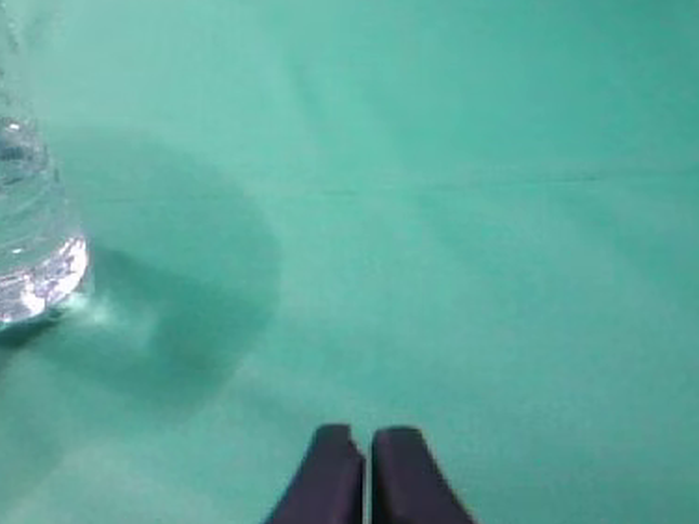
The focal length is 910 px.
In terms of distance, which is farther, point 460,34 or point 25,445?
point 460,34

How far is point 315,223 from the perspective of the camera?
1.165 ft

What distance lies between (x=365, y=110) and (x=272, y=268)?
11.3 centimetres

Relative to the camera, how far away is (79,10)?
0.530m

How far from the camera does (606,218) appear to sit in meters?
0.341

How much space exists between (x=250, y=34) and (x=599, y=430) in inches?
12.07

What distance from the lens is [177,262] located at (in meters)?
0.345

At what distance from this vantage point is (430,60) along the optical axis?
0.448m

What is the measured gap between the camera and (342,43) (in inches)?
18.53

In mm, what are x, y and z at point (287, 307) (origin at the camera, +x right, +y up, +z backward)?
(-22, -16, -321)

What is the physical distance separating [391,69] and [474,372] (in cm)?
20.2

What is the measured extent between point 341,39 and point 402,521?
1.336ft

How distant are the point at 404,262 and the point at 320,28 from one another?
202 millimetres

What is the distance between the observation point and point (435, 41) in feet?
1.513

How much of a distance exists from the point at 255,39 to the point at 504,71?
0.448ft

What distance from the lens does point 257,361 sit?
30.2 cm

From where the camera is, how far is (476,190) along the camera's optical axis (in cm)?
36.2

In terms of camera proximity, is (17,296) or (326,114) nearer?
(17,296)

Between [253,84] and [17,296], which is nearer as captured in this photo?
[17,296]

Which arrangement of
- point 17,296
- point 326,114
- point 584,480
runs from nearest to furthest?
1. point 584,480
2. point 17,296
3. point 326,114

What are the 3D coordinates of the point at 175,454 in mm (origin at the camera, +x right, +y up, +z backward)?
(-52, -57, -277)

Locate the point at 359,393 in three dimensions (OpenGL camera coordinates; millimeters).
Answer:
(3, -41, -287)

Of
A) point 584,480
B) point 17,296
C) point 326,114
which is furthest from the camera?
point 326,114
